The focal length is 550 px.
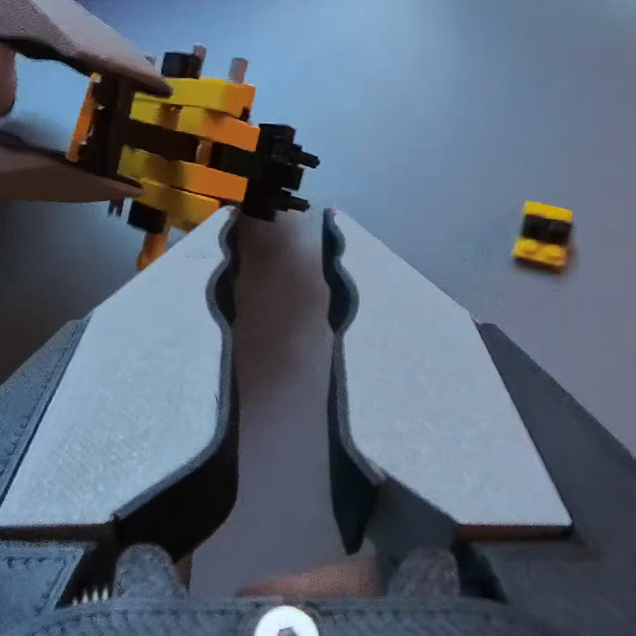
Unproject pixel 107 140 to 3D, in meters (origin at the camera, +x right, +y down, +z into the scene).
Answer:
(-0.058, -0.049, 0.141)

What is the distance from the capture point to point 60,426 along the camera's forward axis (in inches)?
2.95

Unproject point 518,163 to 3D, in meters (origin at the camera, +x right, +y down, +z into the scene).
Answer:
(0.080, -0.063, 0.220)

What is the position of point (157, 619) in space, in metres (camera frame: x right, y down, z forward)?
(-0.015, 0.028, 0.053)

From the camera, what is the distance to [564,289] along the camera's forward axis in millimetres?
200

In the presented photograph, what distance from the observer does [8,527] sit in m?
0.064

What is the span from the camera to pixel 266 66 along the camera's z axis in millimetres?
252

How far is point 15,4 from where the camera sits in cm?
13.2

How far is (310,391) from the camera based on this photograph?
19.3 cm

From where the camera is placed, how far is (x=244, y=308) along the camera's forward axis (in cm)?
20.7

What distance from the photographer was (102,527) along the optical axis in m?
0.064

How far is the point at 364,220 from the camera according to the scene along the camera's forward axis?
8.52 inches
